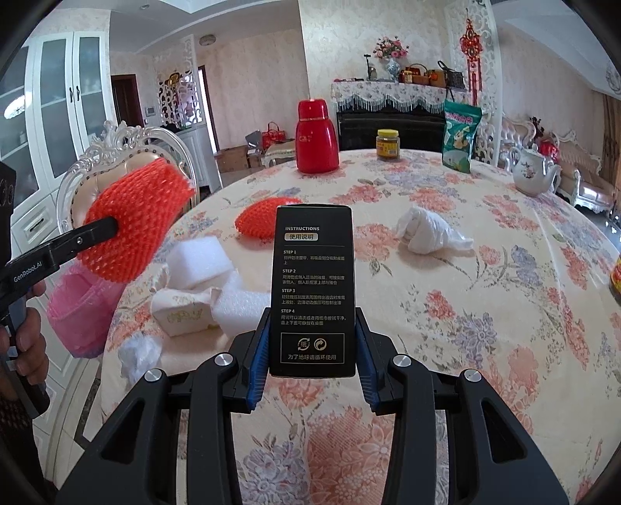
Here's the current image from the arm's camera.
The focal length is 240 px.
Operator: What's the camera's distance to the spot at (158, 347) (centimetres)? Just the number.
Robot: 23.6
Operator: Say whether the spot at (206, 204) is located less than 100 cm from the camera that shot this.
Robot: yes
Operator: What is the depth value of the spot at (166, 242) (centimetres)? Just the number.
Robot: 46.4
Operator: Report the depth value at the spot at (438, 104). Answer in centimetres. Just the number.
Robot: 190.3
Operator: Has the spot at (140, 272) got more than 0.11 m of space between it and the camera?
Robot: yes
